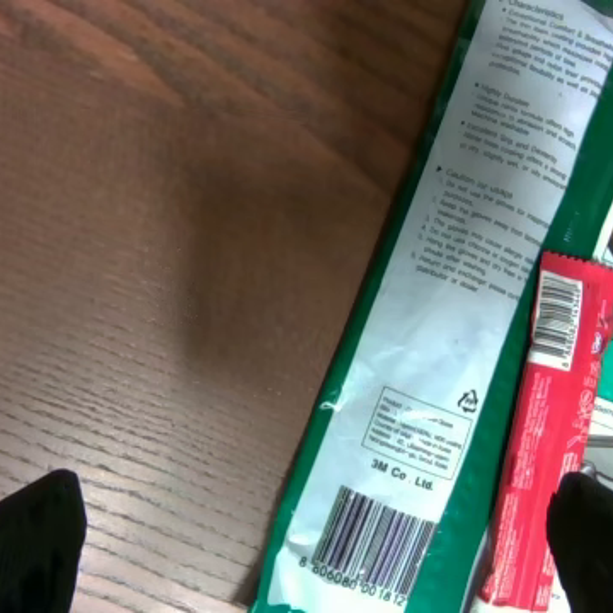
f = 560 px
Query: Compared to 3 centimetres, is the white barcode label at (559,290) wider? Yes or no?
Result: no
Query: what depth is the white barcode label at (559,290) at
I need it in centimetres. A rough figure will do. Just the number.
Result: 19
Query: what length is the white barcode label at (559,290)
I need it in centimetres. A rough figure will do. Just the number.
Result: 3
